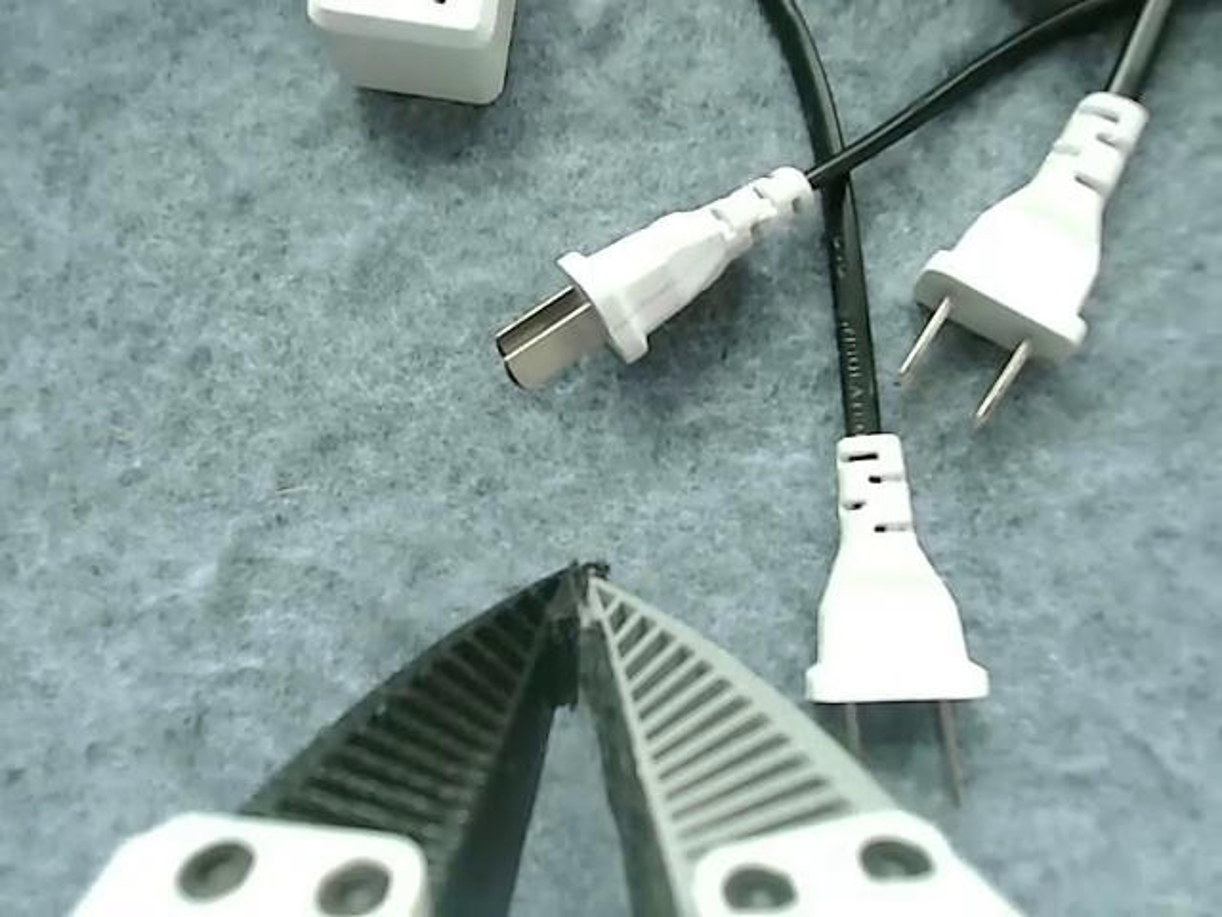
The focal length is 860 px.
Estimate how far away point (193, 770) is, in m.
0.14
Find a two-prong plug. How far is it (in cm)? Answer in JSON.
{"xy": [892, 644], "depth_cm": 12.0}
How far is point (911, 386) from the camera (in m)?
0.14
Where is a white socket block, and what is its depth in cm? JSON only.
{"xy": [443, 48], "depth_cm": 13.7}
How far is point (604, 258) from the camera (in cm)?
12.4
